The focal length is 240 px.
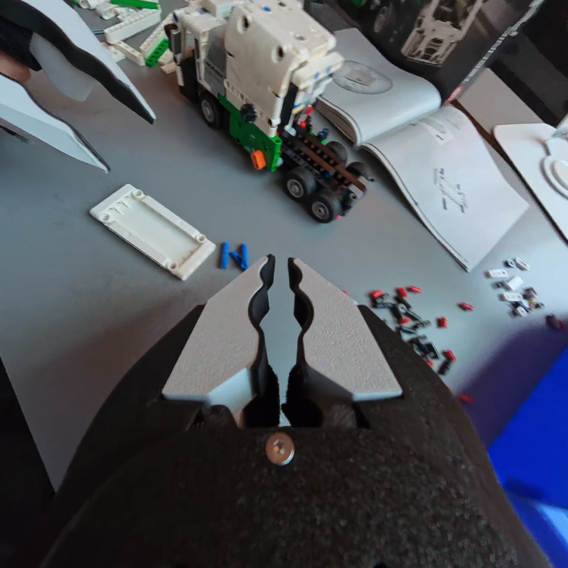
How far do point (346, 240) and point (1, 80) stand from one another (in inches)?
9.75

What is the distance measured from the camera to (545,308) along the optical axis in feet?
0.88

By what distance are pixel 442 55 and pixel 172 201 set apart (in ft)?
1.32

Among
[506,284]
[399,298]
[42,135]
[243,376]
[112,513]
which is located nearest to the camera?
[112,513]

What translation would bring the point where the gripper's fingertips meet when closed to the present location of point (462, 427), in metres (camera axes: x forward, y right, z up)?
(-0.096, 0.043, -0.049)

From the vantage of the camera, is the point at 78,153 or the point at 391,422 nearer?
the point at 391,422

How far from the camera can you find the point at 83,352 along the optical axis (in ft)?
0.52

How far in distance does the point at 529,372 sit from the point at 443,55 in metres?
0.40

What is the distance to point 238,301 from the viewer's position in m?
0.10

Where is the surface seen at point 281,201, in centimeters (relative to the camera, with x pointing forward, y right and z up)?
(23.5, -0.2, 8.2)

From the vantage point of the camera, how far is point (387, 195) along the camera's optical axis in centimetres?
27.1

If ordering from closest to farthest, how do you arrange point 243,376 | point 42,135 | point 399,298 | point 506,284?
point 243,376
point 42,135
point 399,298
point 506,284

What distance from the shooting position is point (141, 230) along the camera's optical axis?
19.1 cm

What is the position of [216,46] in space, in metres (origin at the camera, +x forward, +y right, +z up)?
(0.183, -0.052, 0.183)

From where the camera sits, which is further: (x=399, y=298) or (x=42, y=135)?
(x=399, y=298)

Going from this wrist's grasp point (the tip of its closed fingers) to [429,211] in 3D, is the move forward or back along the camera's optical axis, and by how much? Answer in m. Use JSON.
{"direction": "forward", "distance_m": 0.121}

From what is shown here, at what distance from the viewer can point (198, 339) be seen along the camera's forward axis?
0.263 ft

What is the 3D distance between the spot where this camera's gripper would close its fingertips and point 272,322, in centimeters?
6.2

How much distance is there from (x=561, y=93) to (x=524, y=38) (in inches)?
9.76

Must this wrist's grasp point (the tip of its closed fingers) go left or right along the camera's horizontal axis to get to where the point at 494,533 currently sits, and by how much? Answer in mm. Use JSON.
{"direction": "right", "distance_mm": 36}

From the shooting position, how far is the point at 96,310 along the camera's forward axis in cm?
16.7

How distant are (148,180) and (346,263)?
194 mm

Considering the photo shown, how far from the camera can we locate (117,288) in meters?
0.17

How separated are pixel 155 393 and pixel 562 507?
0.715 ft

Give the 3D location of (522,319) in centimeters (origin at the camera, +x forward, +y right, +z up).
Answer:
(25.4, 25.4, -3.8)

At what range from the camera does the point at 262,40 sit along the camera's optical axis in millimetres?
158
